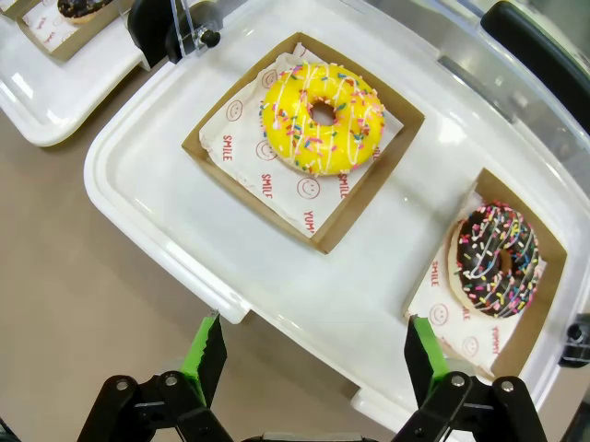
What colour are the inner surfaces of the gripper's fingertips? Bright green
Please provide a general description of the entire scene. A black gripper is positioned near a white tray holding two decorated donuts, one with yellow icing and one with dark chocolate-coloured icing, each in a paper-lined cardboard container. Clear plastic covers with black fittings are visible around the tray. Part of another white tray holding a further donut appears in the upper left corner.
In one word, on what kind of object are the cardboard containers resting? Tray
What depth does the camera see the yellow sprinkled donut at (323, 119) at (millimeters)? 250 millimeters
